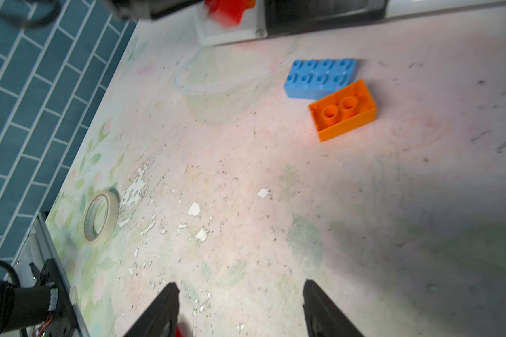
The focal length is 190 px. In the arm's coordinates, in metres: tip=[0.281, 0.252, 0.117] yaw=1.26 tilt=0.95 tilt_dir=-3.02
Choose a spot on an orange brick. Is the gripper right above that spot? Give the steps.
Orange brick: pixel (343, 111)
Where the gripper would land: (294, 275)
Error right in the image ≈ 0.064 m
Error up in the image ≈ 0.130 m
Image right, in the arm's axes = (cos(yaw), sin(yaw)) = (cos(1.26), sin(1.26)) = (0.306, 0.952)
Image up, in the arm's axes = (-sin(yaw), cos(yaw)) = (-0.952, 0.306)
Move = error right * image right + error up * image up = 0.064 * (0.306, 0.952) + 0.130 * (-0.952, 0.306) = (-0.104, 0.101) m
Target = tip + move = (0.281, 0.252) + (-0.104, 0.101) = (0.177, 0.353) m
Length of the move = sqrt((-0.104)^2 + 0.101^2) = 0.145 m
Lined up (within 0.02 m)? 0.145 >= 0.02, so no
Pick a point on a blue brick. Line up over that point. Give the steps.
Blue brick: pixel (319, 77)
Where the gripper would land: (294, 275)
Error right in the image ≈ 0.050 m
Error up in the image ≈ 0.172 m
Image right, in the arm's axes = (cos(yaw), sin(yaw)) = (cos(1.26), sin(1.26)) = (0.306, 0.952)
Image up, in the arm's axes = (-sin(yaw), cos(yaw)) = (-0.952, 0.306)
Move = error right * image right + error up * image up = 0.050 * (0.306, 0.952) + 0.172 * (-0.952, 0.306) = (-0.148, 0.100) m
Target = tip + move = (0.281, 0.252) + (-0.148, 0.100) = (0.133, 0.352) m
Length of the move = sqrt((-0.148)^2 + 0.100^2) = 0.179 m
Lined up to begin with (within 0.02 m)? 0.179 >= 0.02, so no
